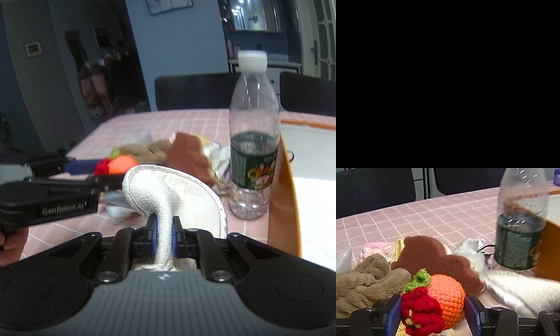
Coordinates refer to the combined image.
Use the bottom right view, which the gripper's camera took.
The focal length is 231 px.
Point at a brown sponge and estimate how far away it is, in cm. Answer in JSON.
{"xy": [435, 259], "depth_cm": 29.1}
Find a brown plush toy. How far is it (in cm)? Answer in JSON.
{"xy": [364, 284], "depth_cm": 25.8}
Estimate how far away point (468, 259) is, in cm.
32.1
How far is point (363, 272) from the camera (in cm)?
30.2
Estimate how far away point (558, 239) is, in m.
0.269
